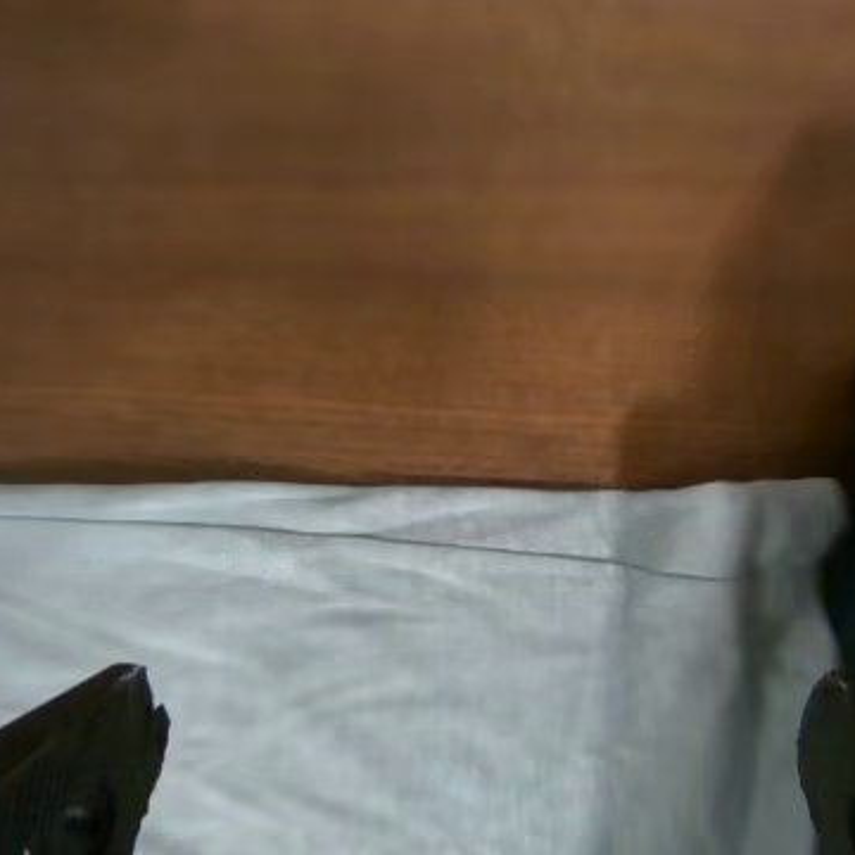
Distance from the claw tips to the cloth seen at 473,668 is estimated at 0.098 m.
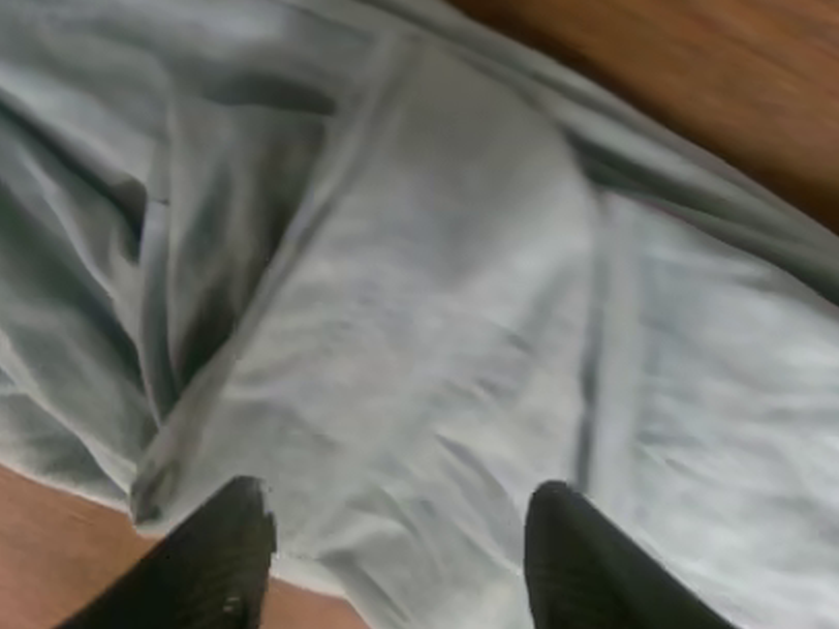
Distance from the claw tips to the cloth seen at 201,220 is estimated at 0.086 m.
